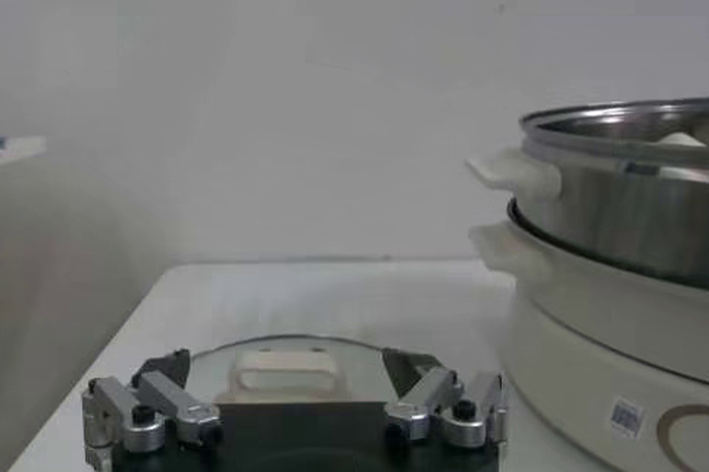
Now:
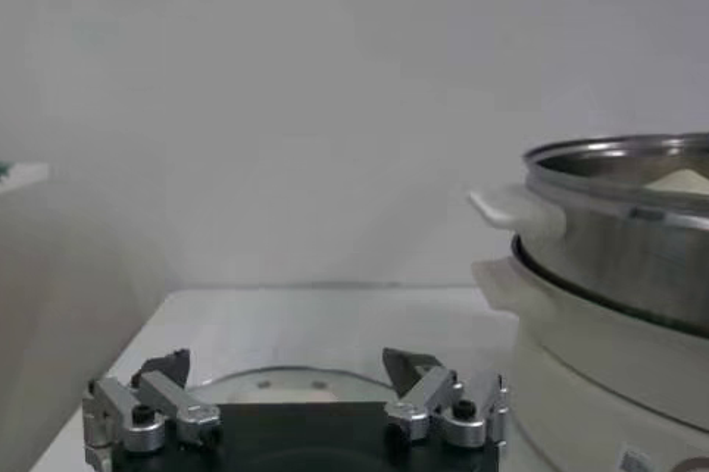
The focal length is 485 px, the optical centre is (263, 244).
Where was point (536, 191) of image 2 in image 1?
[532, 154]
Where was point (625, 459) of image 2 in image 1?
[616, 411]
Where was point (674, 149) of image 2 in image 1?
[668, 114]
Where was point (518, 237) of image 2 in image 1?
[514, 201]
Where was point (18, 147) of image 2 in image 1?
[13, 123]
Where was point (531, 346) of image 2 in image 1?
[527, 307]
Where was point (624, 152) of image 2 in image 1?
[619, 118]
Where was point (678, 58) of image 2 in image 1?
[675, 26]
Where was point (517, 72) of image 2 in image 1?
[514, 42]
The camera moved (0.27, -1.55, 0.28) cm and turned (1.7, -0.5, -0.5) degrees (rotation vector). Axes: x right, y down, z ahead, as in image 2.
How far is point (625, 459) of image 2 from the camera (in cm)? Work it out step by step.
In image 1: (616, 411)
Lens distortion: small
Corrected for the turn = (616, 411) rotated by (-1.7, 0.5, 0.5) degrees = (625, 432)
Shift in y = 432 - 459 = -27 px
Pixels from centre = 432 - 244 = 188 px
Depth = (focal length · move down - pixels from centre · move ahead) / shift = (485 · (-1.55) - 188 · 0.28) / (-27) = (-751.75 - 52.64) / (-27) = -804.39 / (-27) = 29.8 cm
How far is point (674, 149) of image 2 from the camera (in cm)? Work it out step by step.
In image 1: (668, 114)
Lens distortion: small
Corrected for the turn = (668, 114) rotated by (-1.7, 0.5, 0.5) degrees = (673, 132)
Shift in y = 132 - 149 = -17 px
Pixels from centre = 132 - 244 = -112 px
Depth = (focal length · move down - pixels from centre · move ahead) / shift = (485 · (-1.55) - (-112) · 0.28) / (-17) = (-751.75 - (-31.36)) / (-17) = -720.39 / (-17) = 42.4 cm
